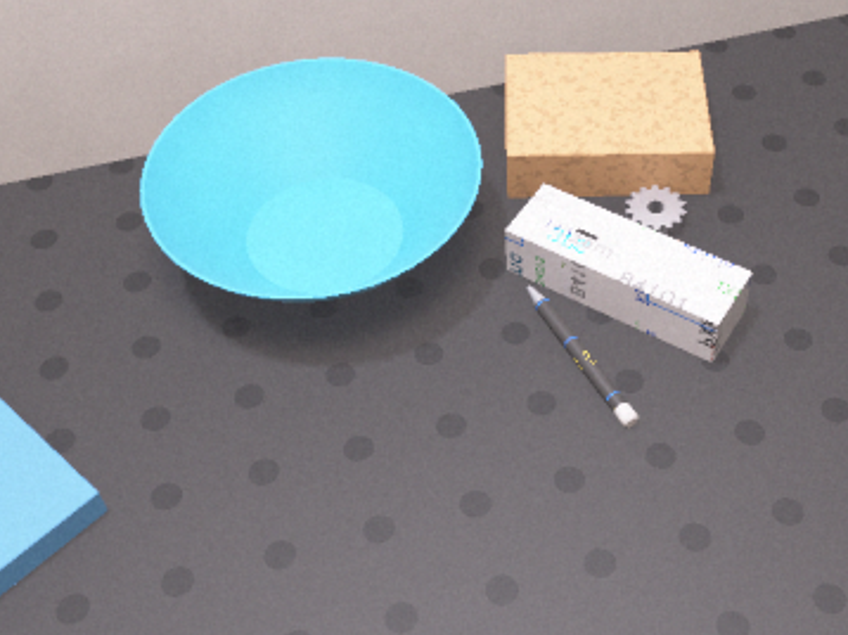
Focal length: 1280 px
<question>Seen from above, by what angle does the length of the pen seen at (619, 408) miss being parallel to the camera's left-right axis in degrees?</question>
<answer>63 degrees</answer>
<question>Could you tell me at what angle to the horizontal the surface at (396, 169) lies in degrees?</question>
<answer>46 degrees</answer>
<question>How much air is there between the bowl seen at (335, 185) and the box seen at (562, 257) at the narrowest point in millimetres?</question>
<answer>22 mm</answer>
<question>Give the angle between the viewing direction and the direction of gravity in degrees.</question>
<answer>39 degrees</answer>
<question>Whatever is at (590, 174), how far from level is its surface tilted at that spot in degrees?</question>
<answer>90 degrees</answer>
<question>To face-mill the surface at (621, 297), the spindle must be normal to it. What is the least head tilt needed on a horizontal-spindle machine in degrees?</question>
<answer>1 degree</answer>
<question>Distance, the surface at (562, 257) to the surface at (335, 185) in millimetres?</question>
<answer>136 mm</answer>
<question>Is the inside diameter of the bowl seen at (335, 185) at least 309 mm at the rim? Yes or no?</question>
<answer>no</answer>
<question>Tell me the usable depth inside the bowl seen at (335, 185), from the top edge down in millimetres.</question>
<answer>45 mm</answer>
